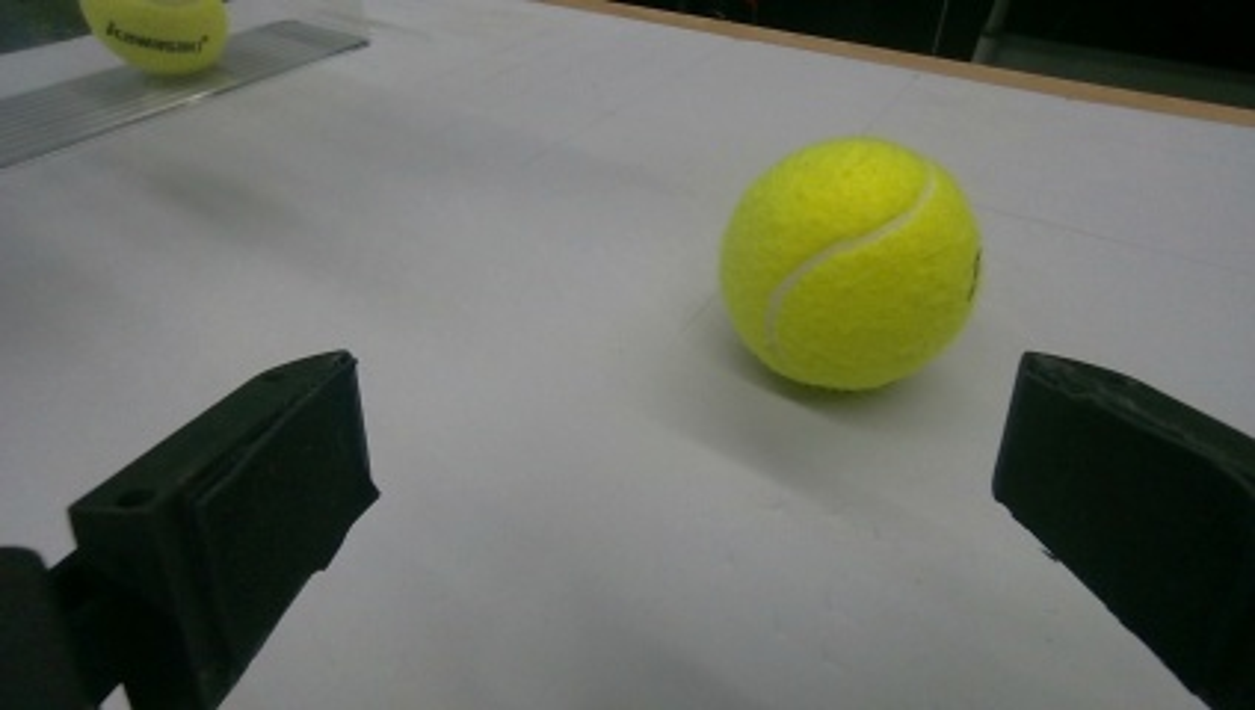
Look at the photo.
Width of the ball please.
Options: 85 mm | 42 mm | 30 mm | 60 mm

60 mm

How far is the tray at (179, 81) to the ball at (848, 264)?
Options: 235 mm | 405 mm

405 mm

